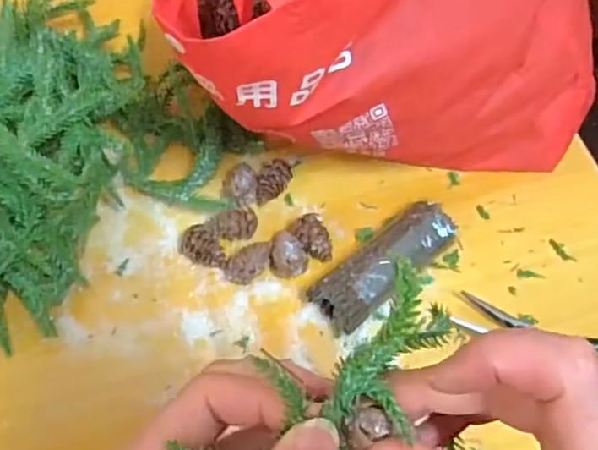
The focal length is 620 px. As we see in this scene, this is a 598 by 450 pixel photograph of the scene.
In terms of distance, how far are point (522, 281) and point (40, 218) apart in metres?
0.332

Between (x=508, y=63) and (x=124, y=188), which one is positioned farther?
(x=124, y=188)

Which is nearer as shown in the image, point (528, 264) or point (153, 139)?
point (528, 264)

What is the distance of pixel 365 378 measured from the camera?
19.6cm

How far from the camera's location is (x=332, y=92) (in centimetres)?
35.5

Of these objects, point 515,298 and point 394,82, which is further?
point 515,298

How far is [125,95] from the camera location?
47.2 cm

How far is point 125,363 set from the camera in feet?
1.328

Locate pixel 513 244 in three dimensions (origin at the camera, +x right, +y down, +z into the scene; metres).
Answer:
(0.155, 0.014, 0.445)

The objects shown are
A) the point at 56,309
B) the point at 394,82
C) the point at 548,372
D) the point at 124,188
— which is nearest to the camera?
the point at 548,372

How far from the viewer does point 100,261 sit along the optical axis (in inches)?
17.22

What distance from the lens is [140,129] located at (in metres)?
0.478

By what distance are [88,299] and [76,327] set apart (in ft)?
0.068

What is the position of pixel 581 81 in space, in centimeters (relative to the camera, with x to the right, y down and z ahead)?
(20.4, -10.3, 44.6)

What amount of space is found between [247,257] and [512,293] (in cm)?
18.4

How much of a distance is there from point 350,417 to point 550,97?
1.068 feet

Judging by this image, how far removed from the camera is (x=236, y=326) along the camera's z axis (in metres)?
0.413

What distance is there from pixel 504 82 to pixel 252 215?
0.630 feet

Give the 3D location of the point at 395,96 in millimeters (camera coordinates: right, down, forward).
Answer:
(60, -80, 383)

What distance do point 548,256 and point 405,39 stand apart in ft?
0.630

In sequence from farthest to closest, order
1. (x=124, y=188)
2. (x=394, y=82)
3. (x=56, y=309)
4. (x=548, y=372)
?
1. (x=124, y=188)
2. (x=56, y=309)
3. (x=394, y=82)
4. (x=548, y=372)

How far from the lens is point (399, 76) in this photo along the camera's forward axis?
37.1 cm

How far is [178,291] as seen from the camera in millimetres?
426
